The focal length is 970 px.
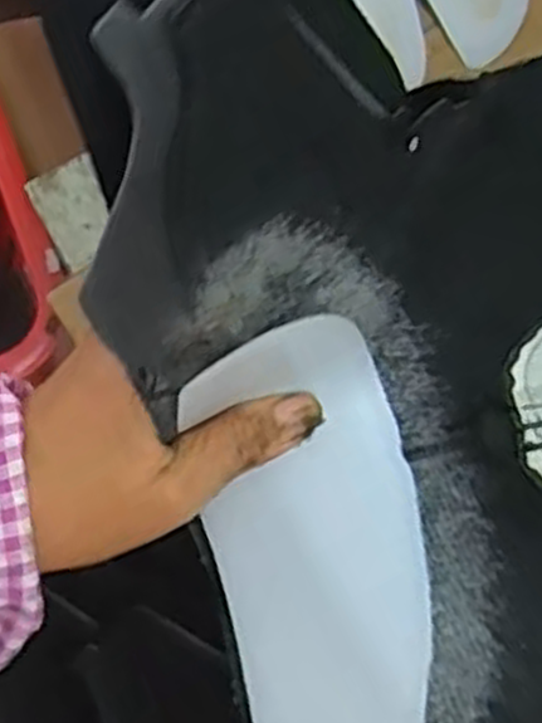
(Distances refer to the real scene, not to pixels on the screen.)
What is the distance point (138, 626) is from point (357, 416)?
126mm

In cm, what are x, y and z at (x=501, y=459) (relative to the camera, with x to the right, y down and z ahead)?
(7.5, 3.1, 33.9)

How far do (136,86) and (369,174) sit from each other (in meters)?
0.088

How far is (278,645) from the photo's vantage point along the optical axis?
1.100ft

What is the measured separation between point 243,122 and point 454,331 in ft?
0.426

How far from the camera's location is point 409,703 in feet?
1.068

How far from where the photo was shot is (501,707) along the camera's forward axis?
322 mm

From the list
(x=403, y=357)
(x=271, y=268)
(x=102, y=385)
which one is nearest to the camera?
(x=271, y=268)

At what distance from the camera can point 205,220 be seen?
24.2 cm

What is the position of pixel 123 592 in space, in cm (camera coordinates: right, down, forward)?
(-5.9, 8.9, 39.4)

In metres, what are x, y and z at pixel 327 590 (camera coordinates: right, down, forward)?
(0.017, 0.073, 0.335)

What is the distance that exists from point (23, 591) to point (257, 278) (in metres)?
0.125

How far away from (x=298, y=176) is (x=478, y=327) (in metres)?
0.105

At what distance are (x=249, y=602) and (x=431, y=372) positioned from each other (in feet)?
0.321

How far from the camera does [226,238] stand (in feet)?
0.825

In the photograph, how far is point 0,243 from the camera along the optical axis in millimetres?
735

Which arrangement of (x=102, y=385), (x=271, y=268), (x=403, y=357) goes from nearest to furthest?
(x=271, y=268)
(x=102, y=385)
(x=403, y=357)

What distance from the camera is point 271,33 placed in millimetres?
216

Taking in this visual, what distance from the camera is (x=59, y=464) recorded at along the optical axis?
0.302 meters

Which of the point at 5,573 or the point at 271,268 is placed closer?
the point at 271,268

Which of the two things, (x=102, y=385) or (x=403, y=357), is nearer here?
(x=102, y=385)

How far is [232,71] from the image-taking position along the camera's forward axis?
8.50 inches
